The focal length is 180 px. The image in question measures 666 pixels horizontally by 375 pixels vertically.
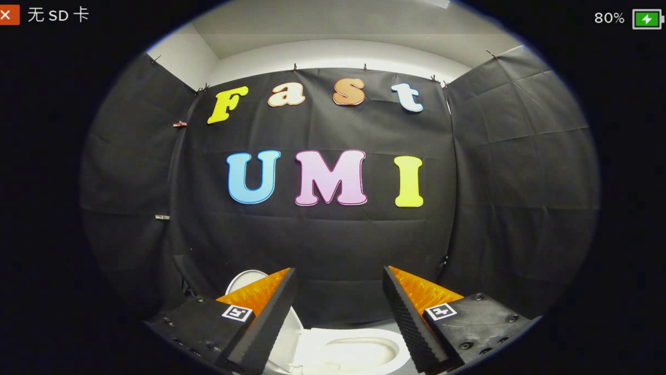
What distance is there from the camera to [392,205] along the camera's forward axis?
88.5 cm

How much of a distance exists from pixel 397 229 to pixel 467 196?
0.466 m

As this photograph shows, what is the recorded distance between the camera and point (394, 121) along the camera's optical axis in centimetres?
93.5

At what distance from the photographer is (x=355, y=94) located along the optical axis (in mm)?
973

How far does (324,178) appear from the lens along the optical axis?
0.914 m

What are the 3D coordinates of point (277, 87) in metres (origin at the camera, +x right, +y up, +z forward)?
(-0.400, 0.797, 0.999)

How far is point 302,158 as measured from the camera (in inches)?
36.58

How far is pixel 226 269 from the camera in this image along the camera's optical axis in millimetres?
850

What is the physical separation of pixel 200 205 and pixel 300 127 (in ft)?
2.766

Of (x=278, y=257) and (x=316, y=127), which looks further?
(x=316, y=127)

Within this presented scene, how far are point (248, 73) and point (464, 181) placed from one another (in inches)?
71.44

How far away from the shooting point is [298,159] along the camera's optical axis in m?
0.928

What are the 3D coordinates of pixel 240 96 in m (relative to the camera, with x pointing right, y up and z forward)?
(-0.680, 0.757, 0.986)

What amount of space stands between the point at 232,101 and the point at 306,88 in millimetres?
552

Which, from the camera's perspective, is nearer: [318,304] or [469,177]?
[469,177]

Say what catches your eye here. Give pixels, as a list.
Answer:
- toilet (348, 356)

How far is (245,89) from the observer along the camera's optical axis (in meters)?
0.994
